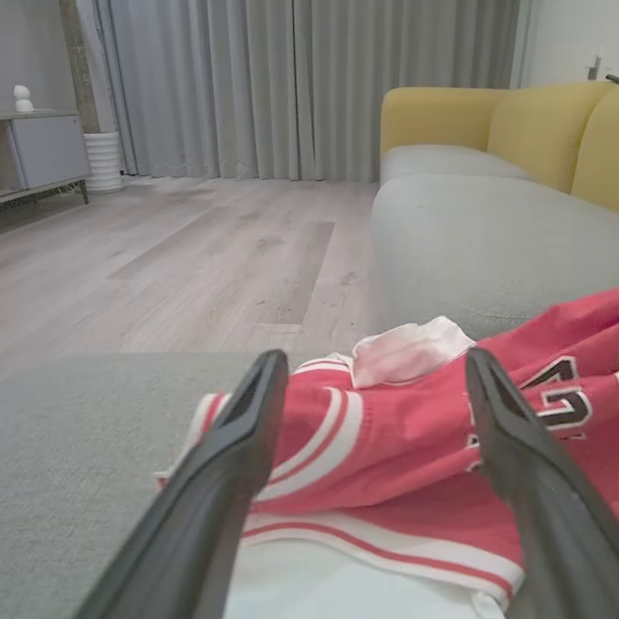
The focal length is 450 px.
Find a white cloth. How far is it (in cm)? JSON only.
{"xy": [399, 354], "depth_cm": 30.6}
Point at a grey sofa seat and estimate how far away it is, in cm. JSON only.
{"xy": [493, 246], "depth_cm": 71.8}
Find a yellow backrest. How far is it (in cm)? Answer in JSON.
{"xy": [541, 114], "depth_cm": 177.0}
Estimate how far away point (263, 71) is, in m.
3.180
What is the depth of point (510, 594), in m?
0.178
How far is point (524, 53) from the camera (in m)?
2.939
